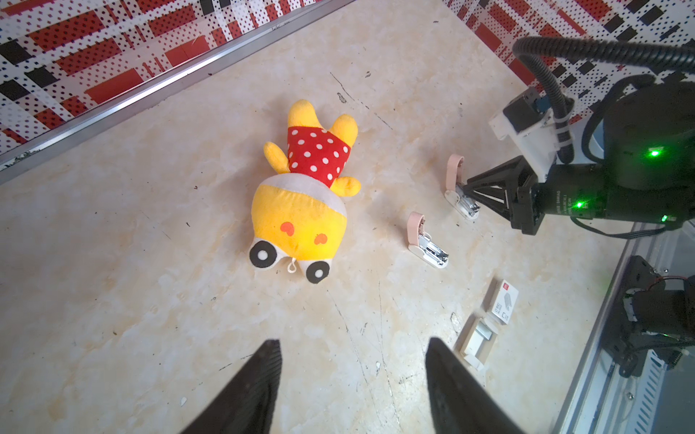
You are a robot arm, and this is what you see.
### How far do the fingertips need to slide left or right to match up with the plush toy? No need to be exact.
Left 6 centimetres

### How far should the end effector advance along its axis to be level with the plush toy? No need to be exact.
~18 centimetres

